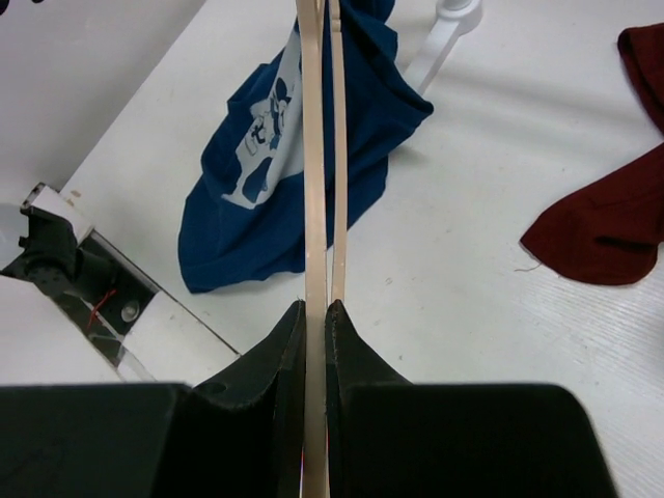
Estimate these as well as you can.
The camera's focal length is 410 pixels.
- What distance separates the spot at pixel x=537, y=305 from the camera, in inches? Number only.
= 15.0
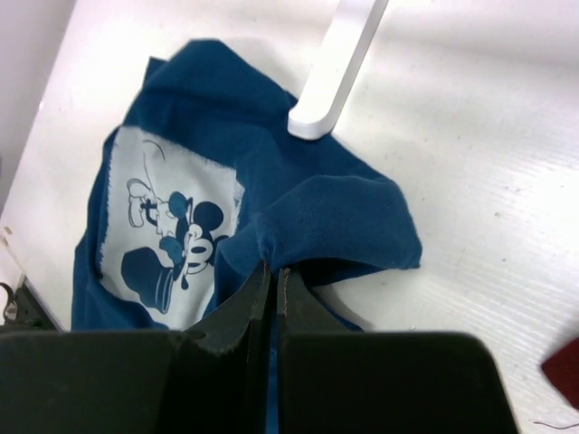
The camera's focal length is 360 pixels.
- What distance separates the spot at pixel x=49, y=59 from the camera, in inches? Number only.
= 24.0
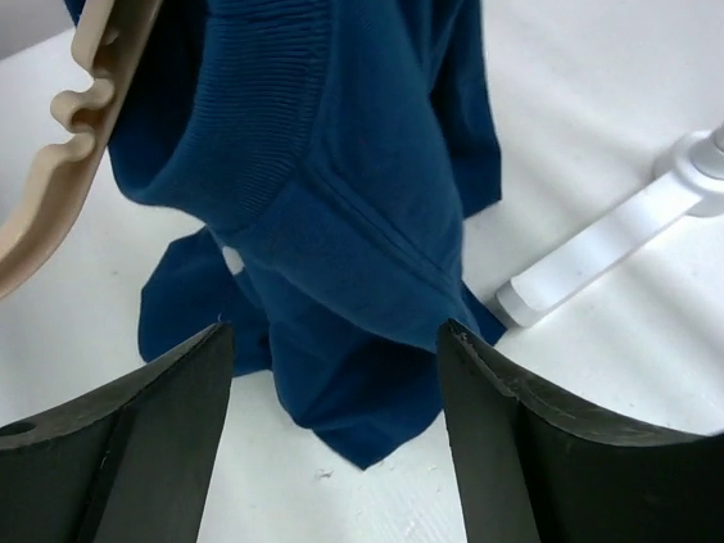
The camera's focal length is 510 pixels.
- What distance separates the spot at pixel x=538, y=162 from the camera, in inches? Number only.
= 15.5
